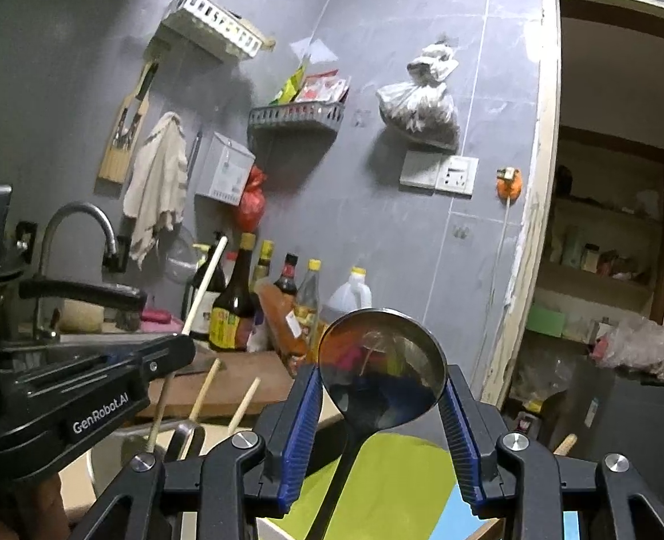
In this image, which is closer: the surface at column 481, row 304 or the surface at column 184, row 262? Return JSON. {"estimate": "surface at column 481, row 304"}
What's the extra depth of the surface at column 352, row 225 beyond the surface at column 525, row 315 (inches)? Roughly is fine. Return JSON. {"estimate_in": 7}
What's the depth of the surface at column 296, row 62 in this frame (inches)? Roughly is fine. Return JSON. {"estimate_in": 40}
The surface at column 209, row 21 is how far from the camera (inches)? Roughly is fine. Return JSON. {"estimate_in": 24}
